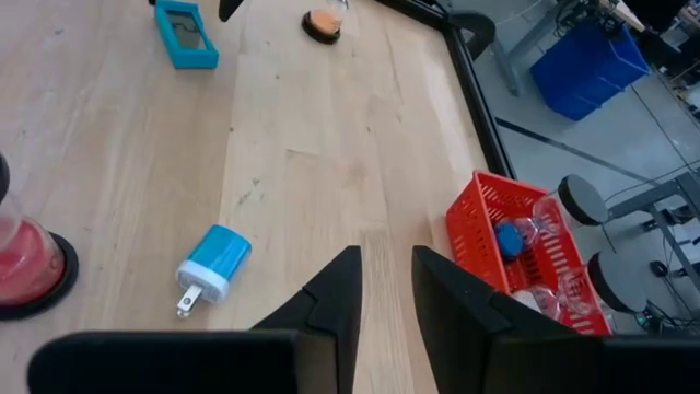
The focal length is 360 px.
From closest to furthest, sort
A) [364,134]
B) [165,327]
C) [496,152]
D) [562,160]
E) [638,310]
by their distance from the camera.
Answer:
[165,327], [638,310], [364,134], [496,152], [562,160]

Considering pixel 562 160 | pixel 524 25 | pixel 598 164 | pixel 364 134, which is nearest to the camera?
pixel 364 134

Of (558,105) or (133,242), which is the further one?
(558,105)

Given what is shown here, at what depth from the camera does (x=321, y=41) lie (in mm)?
397

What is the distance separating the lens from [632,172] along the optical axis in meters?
2.922

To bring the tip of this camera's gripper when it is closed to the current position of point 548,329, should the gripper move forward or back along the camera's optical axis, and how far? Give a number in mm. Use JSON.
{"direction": "back", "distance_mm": 51}

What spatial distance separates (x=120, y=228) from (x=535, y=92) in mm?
3175

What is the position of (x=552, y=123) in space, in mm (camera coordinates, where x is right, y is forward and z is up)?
(1529, 2668, 575)

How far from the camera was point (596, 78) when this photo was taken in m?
2.512

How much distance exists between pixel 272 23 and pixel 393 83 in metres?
0.151

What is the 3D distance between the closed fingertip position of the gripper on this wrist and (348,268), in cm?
2.6

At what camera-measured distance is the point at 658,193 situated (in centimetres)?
204.1

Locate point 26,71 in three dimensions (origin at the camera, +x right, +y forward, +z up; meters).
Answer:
(-0.213, 0.230, 0.083)

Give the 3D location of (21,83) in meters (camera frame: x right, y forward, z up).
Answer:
(-0.212, 0.225, 0.074)

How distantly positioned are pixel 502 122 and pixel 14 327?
2.486 m

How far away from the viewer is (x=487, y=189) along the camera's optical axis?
0.331 metres

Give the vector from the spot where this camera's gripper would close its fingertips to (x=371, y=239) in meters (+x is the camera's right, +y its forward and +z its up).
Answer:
(0.006, 0.186, -0.015)

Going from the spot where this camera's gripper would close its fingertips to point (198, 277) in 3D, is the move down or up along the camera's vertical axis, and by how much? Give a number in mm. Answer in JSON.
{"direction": "down", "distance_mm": 24}

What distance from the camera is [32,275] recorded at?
6.20 inches

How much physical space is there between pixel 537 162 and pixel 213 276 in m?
2.432

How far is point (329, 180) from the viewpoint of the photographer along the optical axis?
305mm

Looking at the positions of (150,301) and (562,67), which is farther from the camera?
(562,67)

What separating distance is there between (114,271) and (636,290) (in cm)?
34.5

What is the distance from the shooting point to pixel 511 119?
7.779ft

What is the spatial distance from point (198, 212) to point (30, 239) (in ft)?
0.303

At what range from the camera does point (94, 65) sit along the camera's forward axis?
255 millimetres

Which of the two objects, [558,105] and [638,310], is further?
[558,105]
